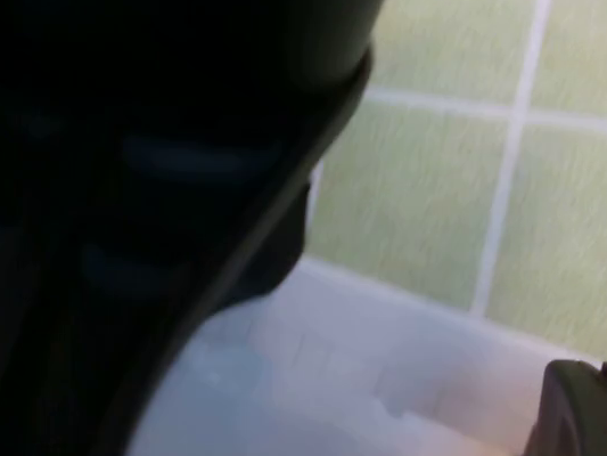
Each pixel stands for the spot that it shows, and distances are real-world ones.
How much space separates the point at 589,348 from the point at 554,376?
57 mm

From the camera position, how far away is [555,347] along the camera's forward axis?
15.8 centimetres

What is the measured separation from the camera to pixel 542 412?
110mm

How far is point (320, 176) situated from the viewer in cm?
17.7

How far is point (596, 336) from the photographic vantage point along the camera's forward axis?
0.156 m

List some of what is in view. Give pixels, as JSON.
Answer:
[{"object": "white paper", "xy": [335, 417]}]

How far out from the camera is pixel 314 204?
0.578 ft

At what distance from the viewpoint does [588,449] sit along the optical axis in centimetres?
8.2

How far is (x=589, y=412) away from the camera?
3.58 inches

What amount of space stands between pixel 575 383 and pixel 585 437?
16 mm

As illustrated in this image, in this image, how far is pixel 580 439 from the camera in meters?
0.085

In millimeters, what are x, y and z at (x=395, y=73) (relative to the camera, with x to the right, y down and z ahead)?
(24, -40, 177)

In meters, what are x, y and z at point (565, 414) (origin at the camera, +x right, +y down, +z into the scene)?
(0.037, 0.026, 0.096)
